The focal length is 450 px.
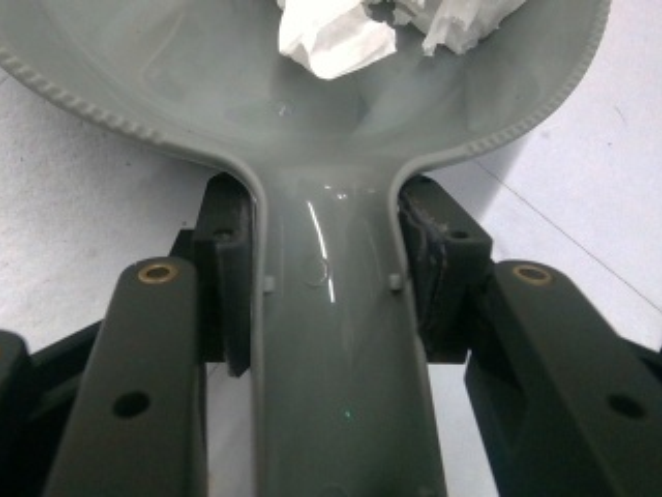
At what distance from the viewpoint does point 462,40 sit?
0.134 meters

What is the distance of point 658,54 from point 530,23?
7.8 centimetres

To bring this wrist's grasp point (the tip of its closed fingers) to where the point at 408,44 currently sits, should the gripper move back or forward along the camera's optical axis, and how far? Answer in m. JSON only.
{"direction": "forward", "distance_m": 0.029}

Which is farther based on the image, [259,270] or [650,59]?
[650,59]

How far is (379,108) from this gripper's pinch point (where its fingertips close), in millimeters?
45

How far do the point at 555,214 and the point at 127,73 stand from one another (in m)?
0.132

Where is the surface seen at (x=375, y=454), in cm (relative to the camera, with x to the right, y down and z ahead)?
(0.7, 3.5, 7.7)

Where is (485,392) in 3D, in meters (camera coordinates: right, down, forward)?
(0.027, 0.025, 0.081)

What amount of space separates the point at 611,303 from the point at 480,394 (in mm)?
87

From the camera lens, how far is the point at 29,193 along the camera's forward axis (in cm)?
10.7

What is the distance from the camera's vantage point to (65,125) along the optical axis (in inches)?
4.45

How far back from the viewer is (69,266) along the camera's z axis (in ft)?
0.349

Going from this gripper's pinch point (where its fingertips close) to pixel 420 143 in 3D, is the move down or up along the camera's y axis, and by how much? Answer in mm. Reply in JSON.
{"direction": "up", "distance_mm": 21}

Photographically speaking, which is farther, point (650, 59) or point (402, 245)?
point (650, 59)

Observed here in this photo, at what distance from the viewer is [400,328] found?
0.086 meters

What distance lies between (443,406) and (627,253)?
80 mm

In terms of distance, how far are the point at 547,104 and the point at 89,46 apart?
0.364 ft

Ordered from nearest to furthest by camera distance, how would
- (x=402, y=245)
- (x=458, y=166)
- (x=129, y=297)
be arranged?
(x=129, y=297) < (x=402, y=245) < (x=458, y=166)

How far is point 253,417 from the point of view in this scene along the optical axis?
80 millimetres

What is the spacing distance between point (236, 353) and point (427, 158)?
5.9cm

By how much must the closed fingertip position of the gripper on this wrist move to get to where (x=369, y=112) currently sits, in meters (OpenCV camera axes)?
(0.016, -0.033, 0.020)

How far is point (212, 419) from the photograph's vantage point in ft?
0.349

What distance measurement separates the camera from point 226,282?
0.264 ft

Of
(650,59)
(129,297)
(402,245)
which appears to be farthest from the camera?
(650,59)

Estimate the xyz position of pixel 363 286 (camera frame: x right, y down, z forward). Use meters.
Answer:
(0.006, 0.007, 0.088)

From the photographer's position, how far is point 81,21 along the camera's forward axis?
107mm

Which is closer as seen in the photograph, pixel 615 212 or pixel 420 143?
pixel 420 143
